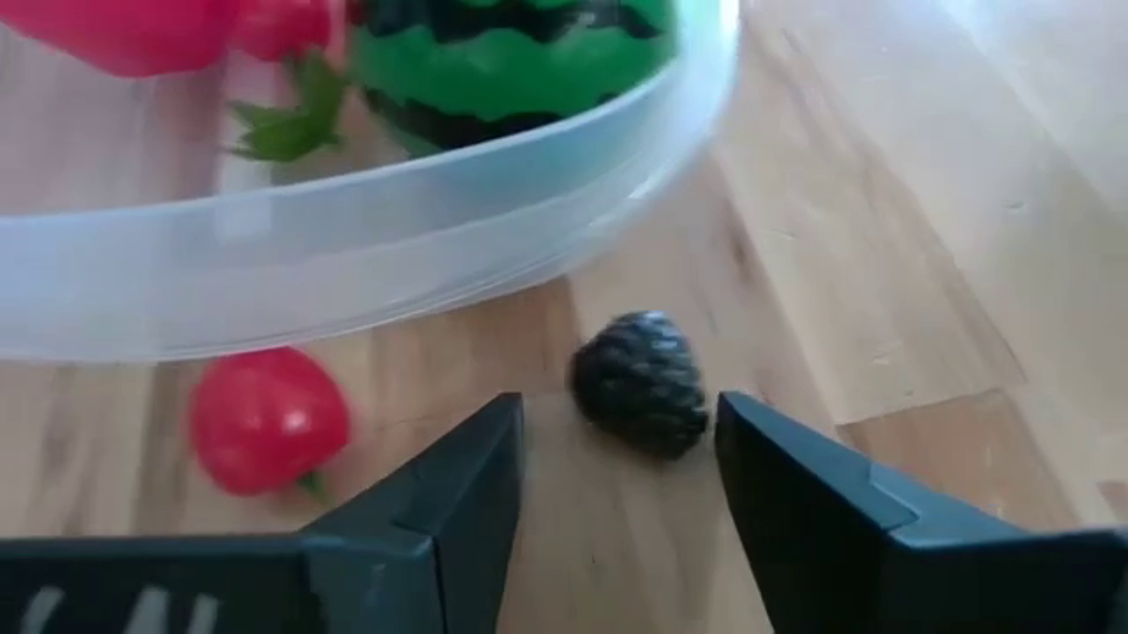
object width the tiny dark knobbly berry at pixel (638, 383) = 3cm
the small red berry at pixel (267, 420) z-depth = 9cm
